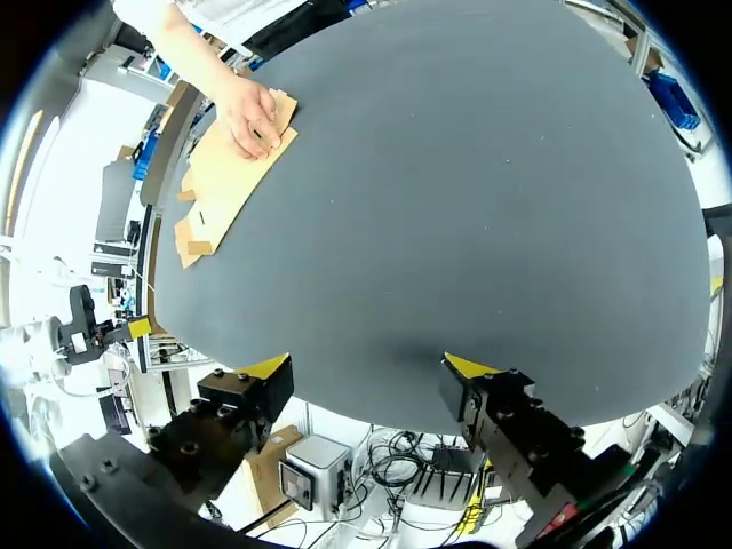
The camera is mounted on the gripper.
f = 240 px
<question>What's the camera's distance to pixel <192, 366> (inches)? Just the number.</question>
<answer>44.8</answer>
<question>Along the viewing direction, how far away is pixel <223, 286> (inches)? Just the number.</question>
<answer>12.5</answer>
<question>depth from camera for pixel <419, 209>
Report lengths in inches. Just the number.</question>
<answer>7.7</answer>
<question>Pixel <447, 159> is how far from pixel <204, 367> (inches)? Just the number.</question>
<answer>95.6</answer>
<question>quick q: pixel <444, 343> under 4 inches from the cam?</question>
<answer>No.</answer>
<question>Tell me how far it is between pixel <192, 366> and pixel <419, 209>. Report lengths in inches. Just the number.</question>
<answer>63.5</answer>
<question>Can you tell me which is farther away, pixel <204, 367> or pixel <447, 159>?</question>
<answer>pixel <204, 367></answer>
